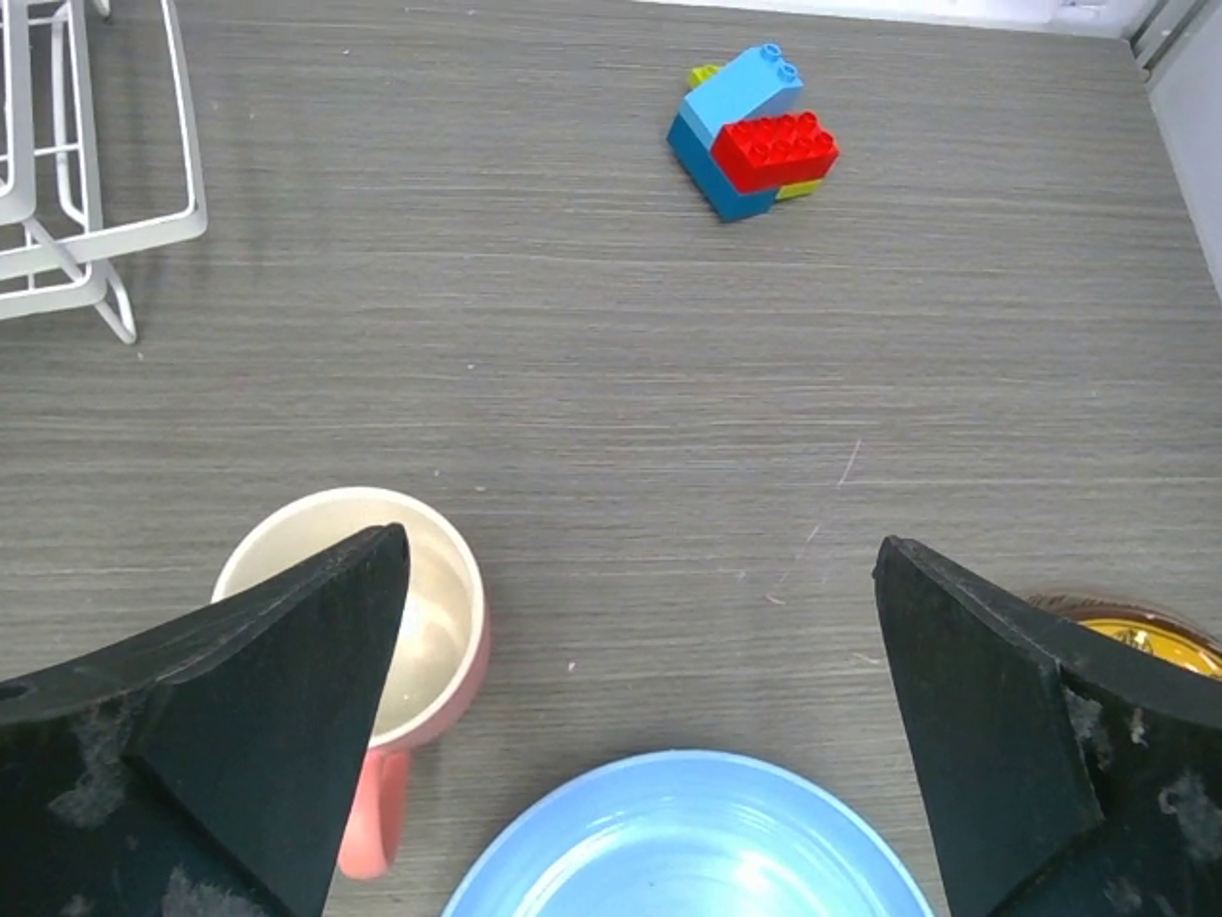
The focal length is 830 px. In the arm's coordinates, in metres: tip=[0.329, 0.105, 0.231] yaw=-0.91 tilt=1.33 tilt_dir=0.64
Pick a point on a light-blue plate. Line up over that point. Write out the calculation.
Light-blue plate: pixel (684, 831)
Spot straight below the gripper: (603, 724)
Offset right in the image ≈ 0.033 m
Offset up in the image ≈ -0.041 m
Image right, in the arm's axes = (cos(yaw), sin(yaw)) = (cos(-0.91), sin(-0.91)) = (0.614, -0.790)
Image up, in the arm's axes = (-sin(yaw), cos(yaw)) = (0.790, 0.614)
Move = offset right × image right + offset up × image up = 0.033 × (0.614, -0.790) + (-0.041) × (0.790, 0.614) = (-0.012, -0.051) m
Target = tip + move = (0.329, 0.105) + (-0.012, -0.051) = (0.317, 0.054) m
Distance to move = √((-0.012)² + (-0.051)²) = 0.052 m
Lined up already (within 0.02 m)? 0.052 ≥ 0.02, so no
